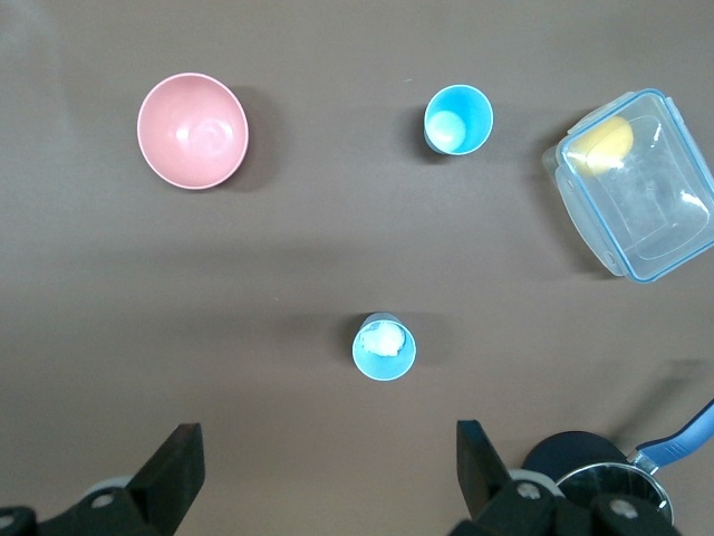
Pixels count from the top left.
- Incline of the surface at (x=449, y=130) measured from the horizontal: 6°
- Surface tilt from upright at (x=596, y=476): 76°
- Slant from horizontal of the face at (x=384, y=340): 15°
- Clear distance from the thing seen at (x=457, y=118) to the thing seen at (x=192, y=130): 8.6 in
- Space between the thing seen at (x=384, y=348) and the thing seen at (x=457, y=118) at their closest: 8.1 in
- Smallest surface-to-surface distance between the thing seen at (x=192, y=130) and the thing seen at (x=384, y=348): 9.9 in
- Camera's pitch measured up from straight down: 9°
